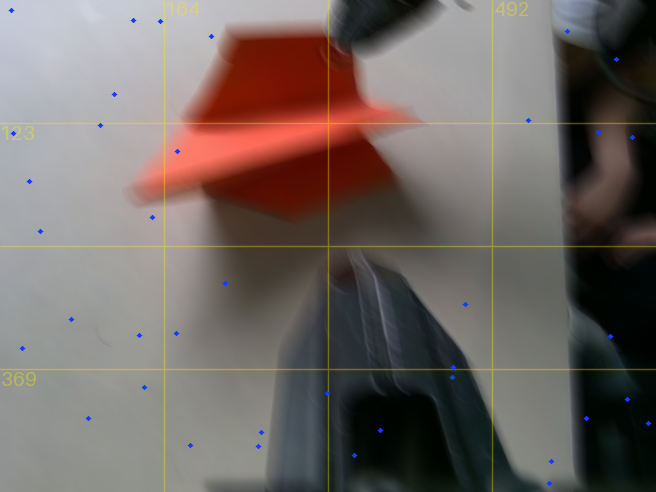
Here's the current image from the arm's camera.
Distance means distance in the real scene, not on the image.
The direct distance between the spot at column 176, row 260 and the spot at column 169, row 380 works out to 5 cm.
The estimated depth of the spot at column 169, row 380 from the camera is 13 cm.
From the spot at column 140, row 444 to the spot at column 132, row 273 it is 6 cm.
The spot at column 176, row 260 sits 16 cm from the camera.
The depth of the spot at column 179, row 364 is 13 cm.
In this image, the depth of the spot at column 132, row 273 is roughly 15 cm.
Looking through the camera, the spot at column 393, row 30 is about 16 cm away.
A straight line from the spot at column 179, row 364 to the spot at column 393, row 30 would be 15 cm long.
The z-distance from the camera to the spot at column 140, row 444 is 12 cm.
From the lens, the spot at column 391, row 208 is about 20 cm away.
